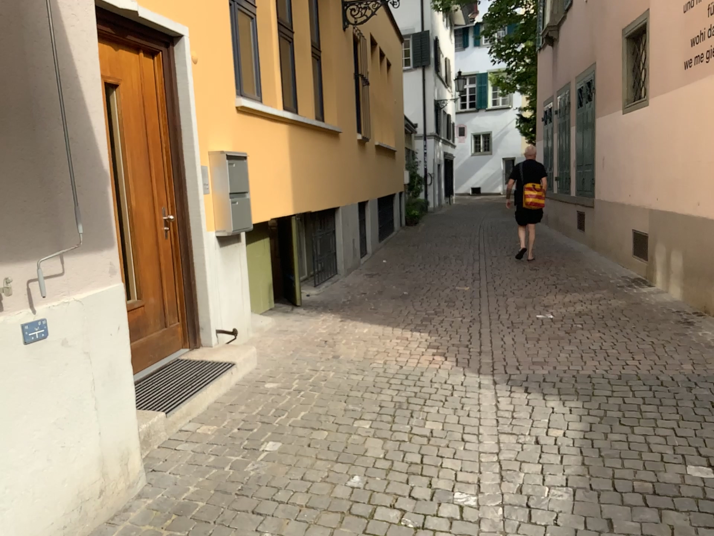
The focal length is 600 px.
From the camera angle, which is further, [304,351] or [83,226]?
[304,351]

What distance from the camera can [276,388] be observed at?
13.5ft

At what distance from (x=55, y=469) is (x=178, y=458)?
848mm

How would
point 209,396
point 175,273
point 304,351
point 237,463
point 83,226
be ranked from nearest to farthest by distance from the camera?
point 83,226 → point 237,463 → point 209,396 → point 175,273 → point 304,351

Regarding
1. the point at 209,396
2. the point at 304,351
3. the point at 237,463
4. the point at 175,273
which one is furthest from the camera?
the point at 304,351

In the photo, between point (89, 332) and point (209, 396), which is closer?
point (89, 332)

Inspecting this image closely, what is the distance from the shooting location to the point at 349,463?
3104 mm

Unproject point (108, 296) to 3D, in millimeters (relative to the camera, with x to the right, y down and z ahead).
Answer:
(-1042, 119, 2566)

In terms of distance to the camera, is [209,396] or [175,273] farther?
[175,273]

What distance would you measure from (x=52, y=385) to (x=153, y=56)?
2666mm

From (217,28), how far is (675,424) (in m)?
4.36

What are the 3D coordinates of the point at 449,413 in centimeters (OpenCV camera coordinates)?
(62, 91, 375)

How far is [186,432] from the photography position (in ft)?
11.1

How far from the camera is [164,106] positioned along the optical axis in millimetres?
4293

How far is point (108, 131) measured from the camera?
3.73 meters

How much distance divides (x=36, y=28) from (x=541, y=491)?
2.90 metres

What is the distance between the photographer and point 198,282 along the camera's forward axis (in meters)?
4.58

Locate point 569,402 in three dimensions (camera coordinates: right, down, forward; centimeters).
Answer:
(140, 86, 382)

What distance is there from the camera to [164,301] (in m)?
4.30

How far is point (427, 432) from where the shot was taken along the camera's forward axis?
347 centimetres

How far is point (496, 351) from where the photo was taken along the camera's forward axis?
4930 mm

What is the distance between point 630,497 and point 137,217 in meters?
3.30

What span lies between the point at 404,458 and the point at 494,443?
528 mm
